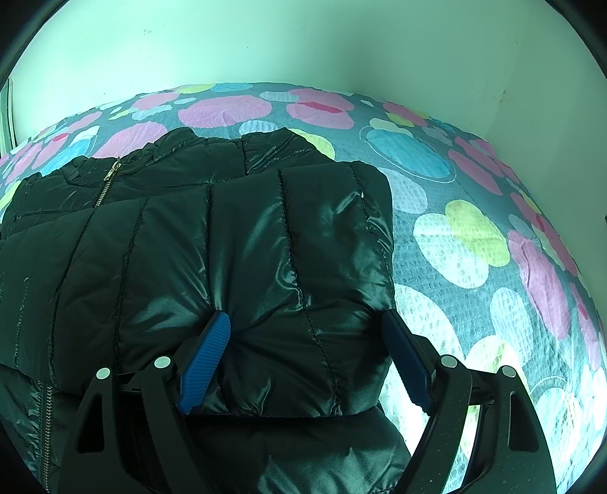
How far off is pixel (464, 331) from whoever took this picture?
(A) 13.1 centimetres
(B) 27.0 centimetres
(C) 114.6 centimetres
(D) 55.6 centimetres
(A) 13.1 centimetres
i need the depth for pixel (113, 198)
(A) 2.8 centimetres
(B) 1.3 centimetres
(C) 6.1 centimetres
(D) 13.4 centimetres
(D) 13.4 centimetres
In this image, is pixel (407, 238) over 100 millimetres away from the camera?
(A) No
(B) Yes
(B) Yes
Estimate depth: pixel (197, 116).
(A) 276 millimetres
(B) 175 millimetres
(A) 276 millimetres
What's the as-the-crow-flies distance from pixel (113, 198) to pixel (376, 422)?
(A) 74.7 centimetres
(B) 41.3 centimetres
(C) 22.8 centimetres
(C) 22.8 centimetres
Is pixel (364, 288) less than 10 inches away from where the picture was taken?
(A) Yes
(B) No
(A) Yes
